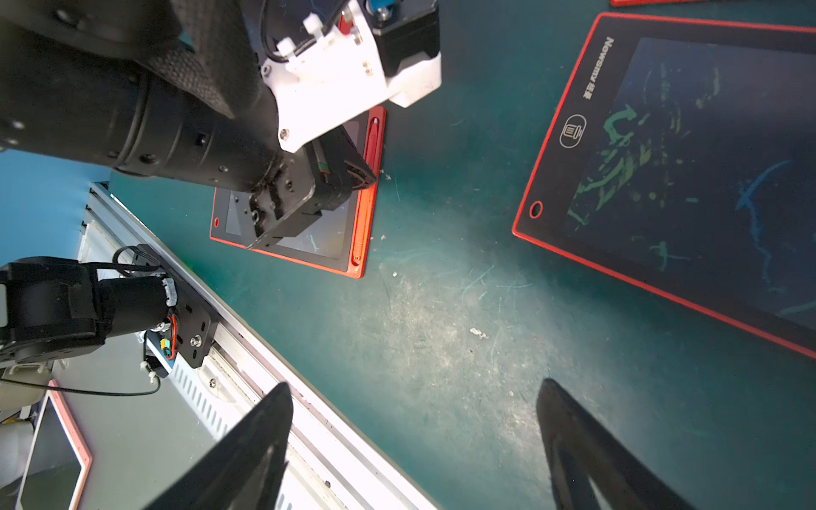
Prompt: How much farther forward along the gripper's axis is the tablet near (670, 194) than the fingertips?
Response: About 0.100m

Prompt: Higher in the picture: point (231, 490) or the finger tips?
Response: The finger tips

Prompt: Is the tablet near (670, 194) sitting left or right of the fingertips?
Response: Right

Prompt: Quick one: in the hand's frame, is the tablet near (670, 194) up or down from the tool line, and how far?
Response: 0.034m up

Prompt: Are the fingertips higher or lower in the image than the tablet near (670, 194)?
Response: Lower

